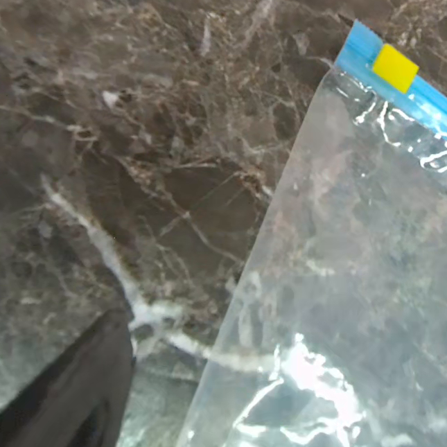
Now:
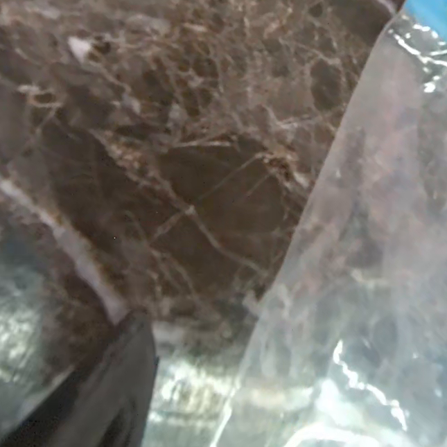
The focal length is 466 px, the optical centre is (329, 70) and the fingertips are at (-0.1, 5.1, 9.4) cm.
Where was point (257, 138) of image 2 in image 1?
[235, 160]
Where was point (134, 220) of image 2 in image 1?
[146, 222]
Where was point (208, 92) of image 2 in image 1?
[199, 128]
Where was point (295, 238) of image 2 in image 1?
[260, 236]
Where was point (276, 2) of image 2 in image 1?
[247, 63]
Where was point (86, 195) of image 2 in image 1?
[112, 204]
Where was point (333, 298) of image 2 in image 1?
[294, 283]
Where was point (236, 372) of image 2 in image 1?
[220, 342]
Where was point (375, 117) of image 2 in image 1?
[322, 144]
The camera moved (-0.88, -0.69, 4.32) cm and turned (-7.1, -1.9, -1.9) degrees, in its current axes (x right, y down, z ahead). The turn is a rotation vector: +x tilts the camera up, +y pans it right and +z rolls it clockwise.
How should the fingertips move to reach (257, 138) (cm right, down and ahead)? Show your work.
Same point in image 1: (235, 160)
Lens distortion: small, but non-square pixels can throw off triangulation
Depth by eye ≈ 10.4 cm
Right of the camera = (x - centre x) × depth / focal length = (257 - 329) × 10.4 / 466 = -1.6 cm
Down from the camera = (y - centre y) × depth / focal length = (138 - 70) × 10.4 / 466 = 1.5 cm
From the fingertips = (right, down, depth) - fingertips = (-1.6, 1.5, 10.4) - (-0.1, 5.1, 9.4) = (-1.5, -3.6, 1.0) cm
Between the fingers? no
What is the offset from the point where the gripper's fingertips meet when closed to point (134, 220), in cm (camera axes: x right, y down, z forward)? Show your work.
Same point in image 1: (146, 222)
Lens distortion: small
Without the rotation = (146, 222) rotated by (7.1, 1.9, 1.9) degrees = (165, 153)
Shift in y = 153 - 220 = -67 px
Pixels from centre = 153 - 70 = 83 px
Depth = (focal length × move down - pixels from centre × move ahead) / shift = (466 × (-0.69) - 83 × 4.32) / (-67) = (-321.54 - 358.56) / (-67) = -680.1 / (-67) = 10.2 cm
Right of the camera ≈ -4.2 cm
Down from the camera ≈ 3.1 cm
From the fingertips = (right, down, depth) - fingertips = (-4.2, 3.1, 10.2) - (-0.1, 5.1, 9.4) = (-4.1, -2.0, 0.8) cm
Between the fingers? no
